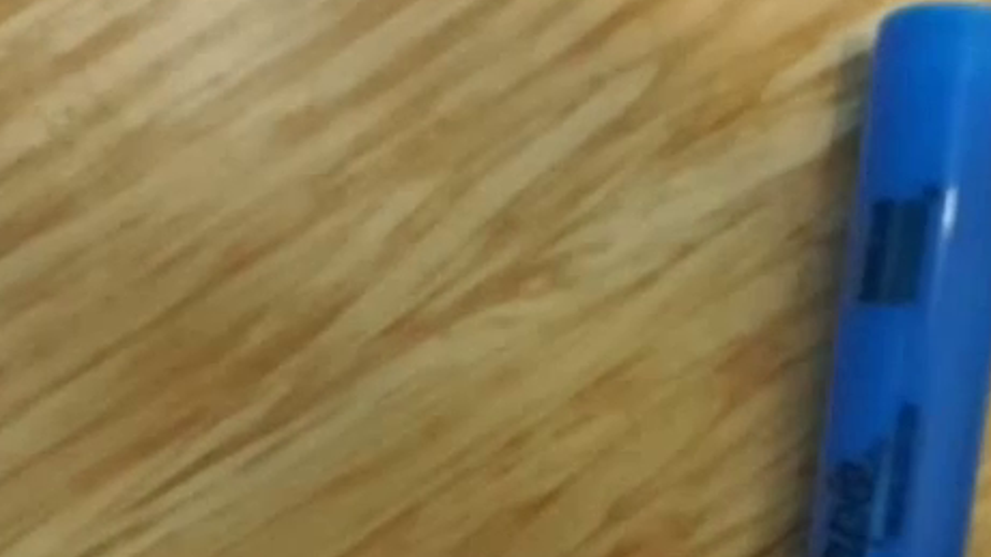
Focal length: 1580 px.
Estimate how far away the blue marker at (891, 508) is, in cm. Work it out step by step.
Physical size ≈ 1.6 cm
Edges: (816, 497), (967, 519)
Size in the image = √((967 − 816)² + (519 − 497)²) = 153 px
Distance from the camera = focal length × physical size / size in the image = 1580 × 1.6 / 153 = 16.5 cm
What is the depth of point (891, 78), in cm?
16.8
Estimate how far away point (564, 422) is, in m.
0.175
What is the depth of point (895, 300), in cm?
16.7
